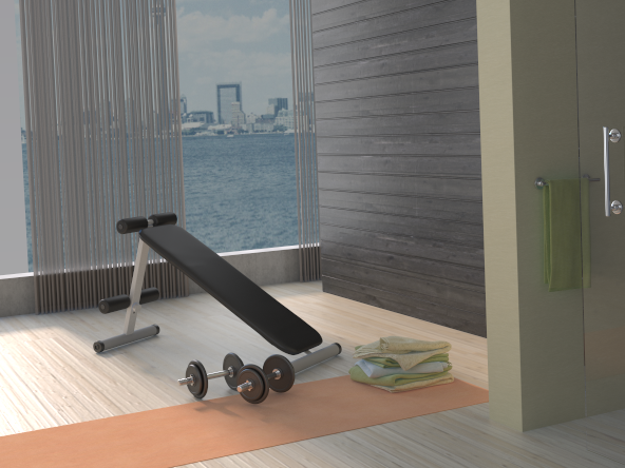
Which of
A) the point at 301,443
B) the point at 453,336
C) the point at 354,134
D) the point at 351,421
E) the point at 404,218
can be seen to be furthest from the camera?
the point at 354,134

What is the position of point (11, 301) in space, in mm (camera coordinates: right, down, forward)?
(-2059, 464, 6395)

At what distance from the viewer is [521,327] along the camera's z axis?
363 centimetres

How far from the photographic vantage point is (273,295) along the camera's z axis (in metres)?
6.82

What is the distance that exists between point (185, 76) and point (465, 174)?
31577 millimetres

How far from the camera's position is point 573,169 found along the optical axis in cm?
370

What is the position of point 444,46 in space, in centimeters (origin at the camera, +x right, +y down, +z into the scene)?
(76, -108, 533)

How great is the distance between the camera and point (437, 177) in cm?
552

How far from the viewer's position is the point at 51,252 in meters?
6.41

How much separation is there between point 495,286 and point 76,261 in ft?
12.0

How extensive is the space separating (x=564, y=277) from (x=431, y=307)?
2097 mm

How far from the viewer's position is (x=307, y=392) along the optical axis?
430 centimetres

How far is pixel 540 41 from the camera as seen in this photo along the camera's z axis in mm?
3569

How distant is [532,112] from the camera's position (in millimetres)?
3578

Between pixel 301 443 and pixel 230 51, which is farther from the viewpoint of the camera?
pixel 230 51

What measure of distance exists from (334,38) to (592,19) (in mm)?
3419

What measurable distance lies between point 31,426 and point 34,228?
2649 millimetres

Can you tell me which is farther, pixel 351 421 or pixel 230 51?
pixel 230 51

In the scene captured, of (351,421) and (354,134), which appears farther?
(354,134)

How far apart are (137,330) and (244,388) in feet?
5.24

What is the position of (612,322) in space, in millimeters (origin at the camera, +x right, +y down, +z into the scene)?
(1020, 297, 3232)

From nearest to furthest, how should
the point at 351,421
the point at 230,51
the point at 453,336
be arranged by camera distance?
the point at 351,421 < the point at 453,336 < the point at 230,51

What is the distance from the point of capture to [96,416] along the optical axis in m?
4.05
